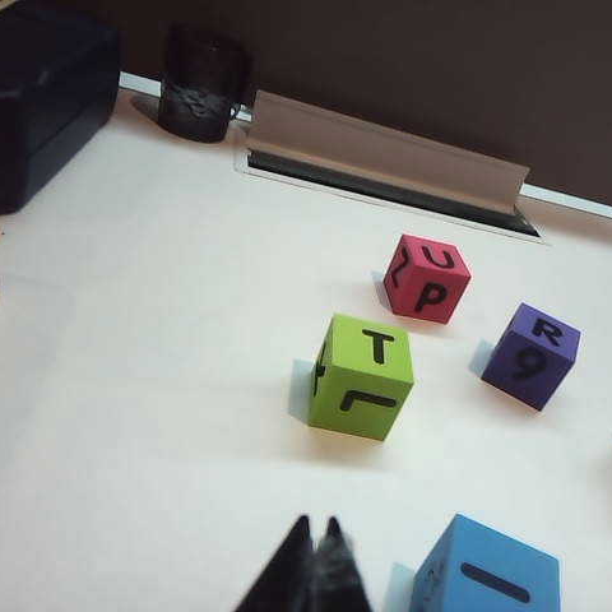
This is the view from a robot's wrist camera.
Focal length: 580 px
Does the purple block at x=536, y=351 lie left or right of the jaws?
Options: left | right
right
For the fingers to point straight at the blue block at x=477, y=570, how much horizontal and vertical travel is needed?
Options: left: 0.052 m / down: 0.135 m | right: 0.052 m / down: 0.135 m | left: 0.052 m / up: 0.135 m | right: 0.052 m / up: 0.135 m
right: 0.052 m / down: 0.135 m
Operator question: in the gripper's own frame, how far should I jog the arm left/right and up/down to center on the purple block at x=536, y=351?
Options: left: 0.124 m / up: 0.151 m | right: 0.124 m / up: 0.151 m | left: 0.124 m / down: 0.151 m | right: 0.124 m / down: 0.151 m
right: 0.124 m / down: 0.151 m
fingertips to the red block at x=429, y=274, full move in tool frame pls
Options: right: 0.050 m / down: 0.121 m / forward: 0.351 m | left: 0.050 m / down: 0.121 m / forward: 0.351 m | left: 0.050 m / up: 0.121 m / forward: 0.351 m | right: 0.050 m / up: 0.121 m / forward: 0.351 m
right: 0.050 m / down: 0.121 m / forward: 0.351 m
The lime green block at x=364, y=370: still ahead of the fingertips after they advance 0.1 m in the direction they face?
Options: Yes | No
Yes
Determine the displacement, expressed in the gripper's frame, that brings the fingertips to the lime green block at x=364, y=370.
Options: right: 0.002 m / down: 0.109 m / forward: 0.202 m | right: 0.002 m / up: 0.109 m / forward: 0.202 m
right: 0.002 m / down: 0.109 m / forward: 0.202 m
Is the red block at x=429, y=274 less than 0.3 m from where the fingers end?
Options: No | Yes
No
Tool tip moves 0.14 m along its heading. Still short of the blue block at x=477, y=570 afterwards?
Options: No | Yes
No
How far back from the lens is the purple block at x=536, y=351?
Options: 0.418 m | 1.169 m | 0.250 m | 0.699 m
0.418 m
